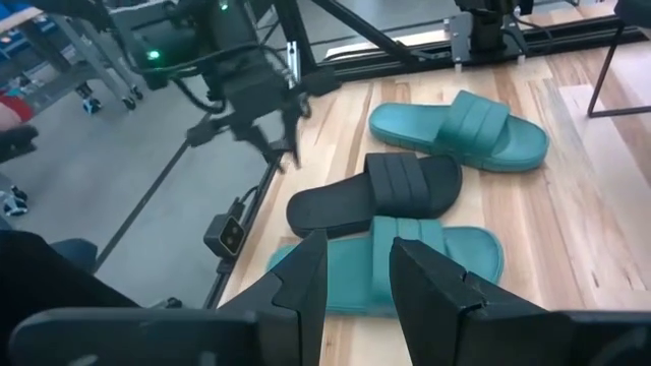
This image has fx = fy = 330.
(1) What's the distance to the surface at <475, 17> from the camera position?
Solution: 59.7 centimeters
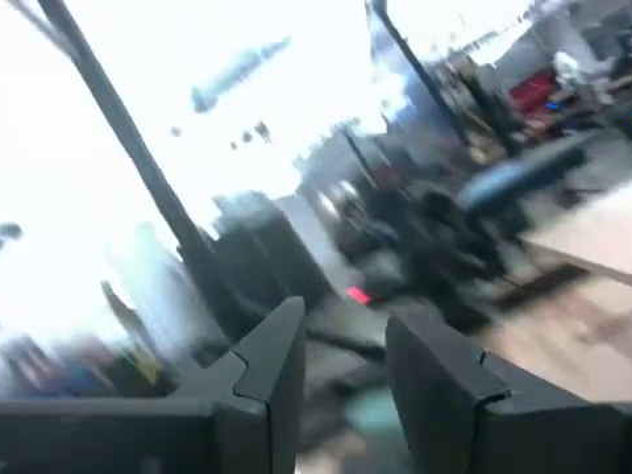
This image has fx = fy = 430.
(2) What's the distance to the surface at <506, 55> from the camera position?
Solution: 455.4 centimeters
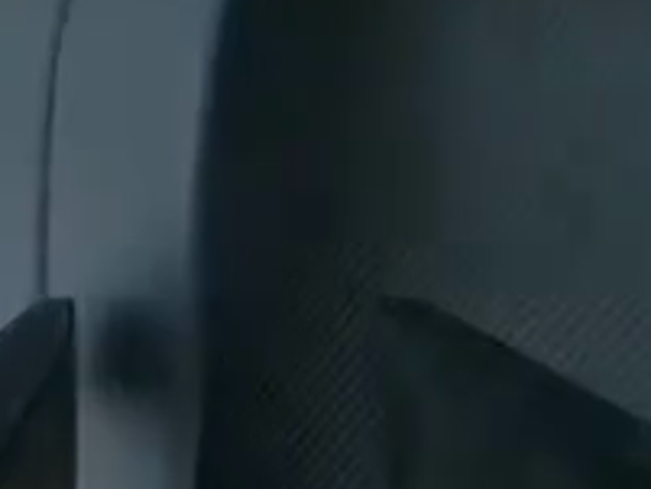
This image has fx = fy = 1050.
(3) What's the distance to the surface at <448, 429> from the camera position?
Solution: 8.9 centimeters
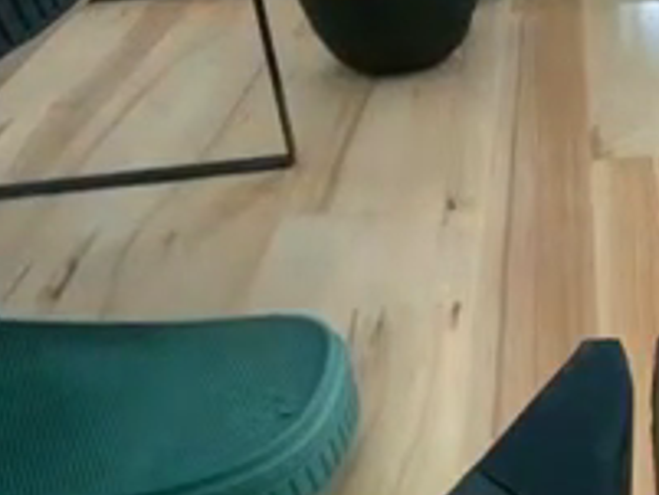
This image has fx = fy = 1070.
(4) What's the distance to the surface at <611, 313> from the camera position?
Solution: 35.7 centimeters
